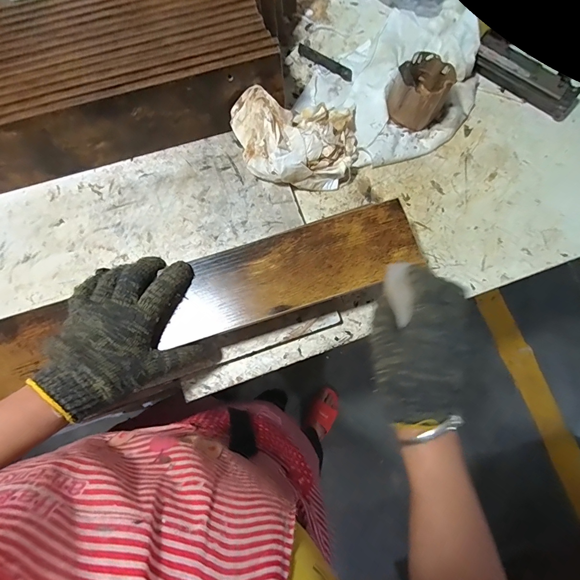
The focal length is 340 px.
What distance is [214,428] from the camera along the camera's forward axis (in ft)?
1.32

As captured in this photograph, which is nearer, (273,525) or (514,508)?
(273,525)

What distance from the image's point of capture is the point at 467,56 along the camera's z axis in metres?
0.48

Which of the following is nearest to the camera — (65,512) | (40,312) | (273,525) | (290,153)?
(65,512)

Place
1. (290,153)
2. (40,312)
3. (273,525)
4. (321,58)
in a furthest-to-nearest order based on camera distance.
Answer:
(321,58)
(290,153)
(40,312)
(273,525)

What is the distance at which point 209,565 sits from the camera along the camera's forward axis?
182 millimetres

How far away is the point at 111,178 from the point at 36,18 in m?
0.20

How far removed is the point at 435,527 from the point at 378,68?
551mm

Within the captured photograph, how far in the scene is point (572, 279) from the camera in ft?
4.73

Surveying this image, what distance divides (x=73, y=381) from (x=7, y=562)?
16.6cm

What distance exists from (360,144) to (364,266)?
0.21 m

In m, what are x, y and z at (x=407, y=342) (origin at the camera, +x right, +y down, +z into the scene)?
(0.106, 0.047, 0.309)

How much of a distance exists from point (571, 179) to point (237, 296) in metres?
0.49

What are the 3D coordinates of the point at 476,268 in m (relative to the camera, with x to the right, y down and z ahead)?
(0.244, -0.029, 0.449)

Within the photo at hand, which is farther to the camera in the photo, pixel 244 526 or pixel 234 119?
pixel 234 119

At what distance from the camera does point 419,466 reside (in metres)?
0.29

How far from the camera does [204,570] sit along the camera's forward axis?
17.9 cm

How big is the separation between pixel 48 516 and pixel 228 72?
1.471 feet

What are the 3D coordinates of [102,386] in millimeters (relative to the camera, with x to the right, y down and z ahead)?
(-168, 87, 307)

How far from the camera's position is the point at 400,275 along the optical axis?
0.35 m

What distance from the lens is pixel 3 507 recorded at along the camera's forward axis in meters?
0.17

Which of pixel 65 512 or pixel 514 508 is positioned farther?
pixel 514 508

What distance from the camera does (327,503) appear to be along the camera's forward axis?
117.1 cm
